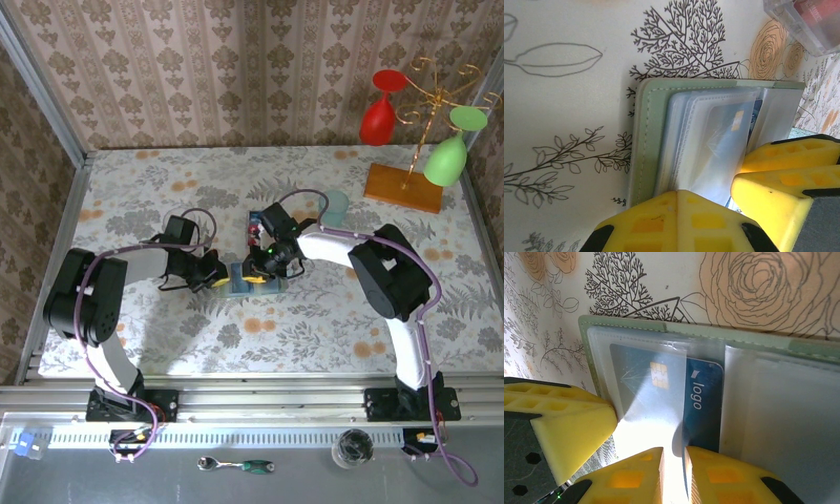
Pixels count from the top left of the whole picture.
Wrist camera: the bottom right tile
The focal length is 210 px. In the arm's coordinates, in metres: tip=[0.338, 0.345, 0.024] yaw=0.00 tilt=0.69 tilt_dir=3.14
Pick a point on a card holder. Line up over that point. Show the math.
Card holder: at (756, 335)
Where the gripper would land: (684, 448)
Error right in the picture ≈ 0.025 m
Error up in the picture ≈ 0.057 m
Picture right, in the arm's axes = (cos(yaw), sin(yaw)) = (cos(0.00), sin(0.00)) = (1.000, 0.000)
Picture up, in the arm's axes = (-sin(yaw), cos(yaw)) = (0.000, 1.000)
Move = error right × picture right + error up × picture up = 0.025 × (1.000, 0.000) + 0.057 × (0.000, 1.000) = (0.025, 0.057) m
Target = tip + move = (0.338, 0.345) + (0.025, 0.057) = (0.363, 0.402) m
Distance to move = √(0.025² + 0.057²) = 0.062 m
Lined up before moving (within 0.02 m)? 0.062 ≥ 0.02, so no
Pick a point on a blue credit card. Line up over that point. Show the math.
Blue credit card: at (706, 394)
Where the gripper would land: (684, 448)
Error right in the picture ≈ 0.011 m
Error up in the picture ≈ 0.034 m
Picture right, in the arm's axes = (cos(yaw), sin(yaw)) = (cos(0.00), sin(0.00)) = (1.000, 0.000)
Picture up, in the arm's axes = (-sin(yaw), cos(yaw)) = (0.000, 1.000)
Move = error right × picture right + error up × picture up = 0.011 × (1.000, 0.000) + 0.034 × (0.000, 1.000) = (0.011, 0.034) m
Target = tip + move = (0.338, 0.345) + (0.011, 0.034) = (0.349, 0.379) m
Distance to move = √(0.011² + 0.034²) = 0.036 m
Lined up before moving (within 0.02 m)? 0.036 ≥ 0.02, so no
